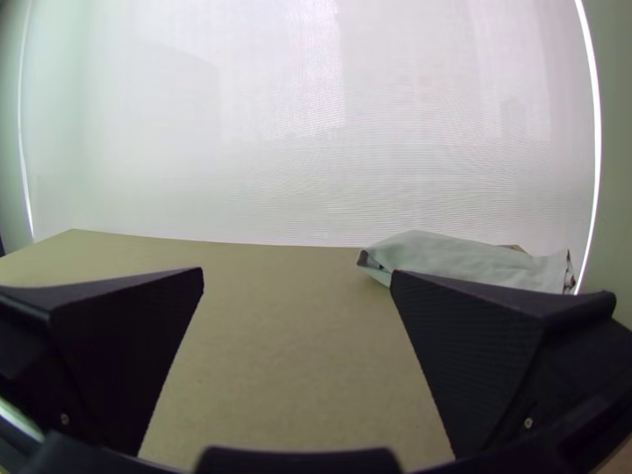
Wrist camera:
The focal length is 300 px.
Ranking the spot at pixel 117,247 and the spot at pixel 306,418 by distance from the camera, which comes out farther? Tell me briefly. The spot at pixel 117,247, I'd say.
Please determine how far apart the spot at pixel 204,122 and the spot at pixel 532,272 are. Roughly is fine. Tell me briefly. It comes to 69 centimetres.
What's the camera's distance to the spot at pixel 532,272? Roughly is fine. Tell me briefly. Its depth is about 38 centimetres.
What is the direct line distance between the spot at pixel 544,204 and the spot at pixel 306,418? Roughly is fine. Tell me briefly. My estimate is 62 centimetres.
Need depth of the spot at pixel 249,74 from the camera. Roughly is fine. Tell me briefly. I'd estimate 54 centimetres.
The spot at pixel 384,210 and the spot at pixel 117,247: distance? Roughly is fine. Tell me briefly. 60 centimetres or so.
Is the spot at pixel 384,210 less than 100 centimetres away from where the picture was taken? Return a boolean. true
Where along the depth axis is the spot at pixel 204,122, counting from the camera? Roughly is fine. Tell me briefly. Around 59 centimetres.
